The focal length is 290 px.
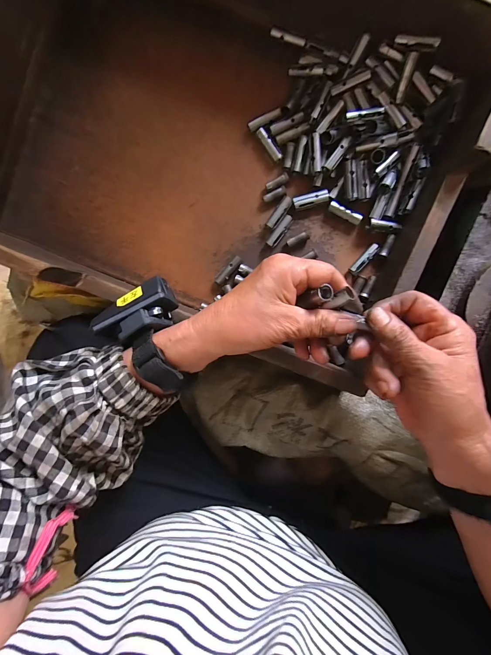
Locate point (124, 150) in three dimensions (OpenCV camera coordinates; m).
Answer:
(-0.135, -0.197, 0.319)

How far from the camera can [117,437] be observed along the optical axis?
0.768 feet

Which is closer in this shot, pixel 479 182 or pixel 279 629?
pixel 279 629

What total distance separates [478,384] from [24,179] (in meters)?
0.48

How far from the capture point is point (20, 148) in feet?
1.03

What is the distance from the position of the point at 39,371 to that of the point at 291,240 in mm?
276

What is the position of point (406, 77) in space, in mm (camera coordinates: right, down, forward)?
(149, -231, 266)

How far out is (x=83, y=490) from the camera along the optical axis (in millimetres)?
232

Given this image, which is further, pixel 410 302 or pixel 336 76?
pixel 336 76

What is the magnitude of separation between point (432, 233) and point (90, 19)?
0.41 m

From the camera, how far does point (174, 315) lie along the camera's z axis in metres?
0.27

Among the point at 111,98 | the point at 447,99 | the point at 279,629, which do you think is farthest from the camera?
the point at 111,98

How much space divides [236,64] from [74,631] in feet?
1.63

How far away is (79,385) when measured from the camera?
23.2 centimetres

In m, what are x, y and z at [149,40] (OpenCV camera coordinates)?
(-0.101, -0.302, 0.302)

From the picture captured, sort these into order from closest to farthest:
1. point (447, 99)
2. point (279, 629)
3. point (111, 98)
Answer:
point (279, 629) → point (447, 99) → point (111, 98)

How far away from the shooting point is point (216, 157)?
1.043 ft

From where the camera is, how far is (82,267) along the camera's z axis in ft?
1.08

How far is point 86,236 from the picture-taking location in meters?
0.33

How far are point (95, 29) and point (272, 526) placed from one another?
0.56 meters

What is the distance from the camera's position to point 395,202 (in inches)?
11.90

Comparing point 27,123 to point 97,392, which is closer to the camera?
point 97,392

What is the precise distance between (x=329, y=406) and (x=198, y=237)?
0.806ft
